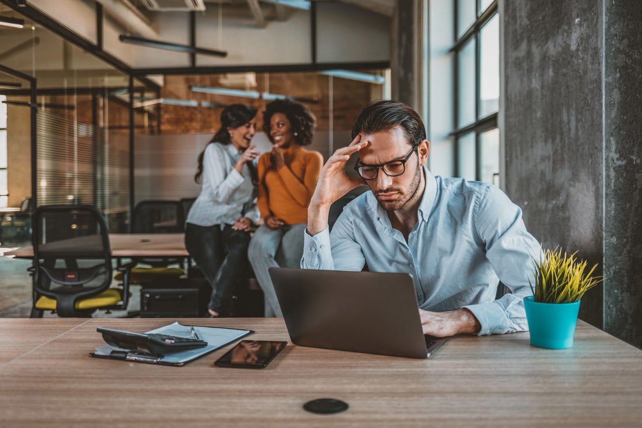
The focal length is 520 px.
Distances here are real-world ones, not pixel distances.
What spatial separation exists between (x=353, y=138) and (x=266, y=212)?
168 centimetres

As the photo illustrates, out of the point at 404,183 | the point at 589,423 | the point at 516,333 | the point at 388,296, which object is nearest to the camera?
the point at 589,423

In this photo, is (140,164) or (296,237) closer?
(296,237)

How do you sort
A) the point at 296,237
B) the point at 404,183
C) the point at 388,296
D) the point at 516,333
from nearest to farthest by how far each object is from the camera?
the point at 388,296 < the point at 516,333 < the point at 404,183 < the point at 296,237

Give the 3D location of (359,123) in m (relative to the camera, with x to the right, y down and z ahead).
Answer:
(0.13, -0.30, 1.70)

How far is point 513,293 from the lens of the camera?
1.45m

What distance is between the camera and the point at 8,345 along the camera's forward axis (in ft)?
4.33

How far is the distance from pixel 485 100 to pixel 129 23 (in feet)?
17.1

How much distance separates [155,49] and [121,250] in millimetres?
4658

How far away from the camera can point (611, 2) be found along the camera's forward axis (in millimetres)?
1593

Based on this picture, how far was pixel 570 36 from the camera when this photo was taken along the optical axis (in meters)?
1.82

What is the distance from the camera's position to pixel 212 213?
349 cm

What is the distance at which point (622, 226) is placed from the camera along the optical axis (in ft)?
5.26

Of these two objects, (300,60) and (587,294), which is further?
(300,60)

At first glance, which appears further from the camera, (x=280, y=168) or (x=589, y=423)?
(x=280, y=168)

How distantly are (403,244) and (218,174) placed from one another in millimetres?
2053

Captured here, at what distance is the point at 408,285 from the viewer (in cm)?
108

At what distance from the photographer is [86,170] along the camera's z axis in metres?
6.50

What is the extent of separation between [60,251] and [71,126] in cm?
325

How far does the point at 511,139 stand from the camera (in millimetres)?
2588

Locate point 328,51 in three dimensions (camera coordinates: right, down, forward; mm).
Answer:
(99, -2288, 7301)

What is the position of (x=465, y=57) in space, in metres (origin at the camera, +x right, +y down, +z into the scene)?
(1.39, -1.51, 5.02)

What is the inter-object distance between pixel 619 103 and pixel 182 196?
6688 mm
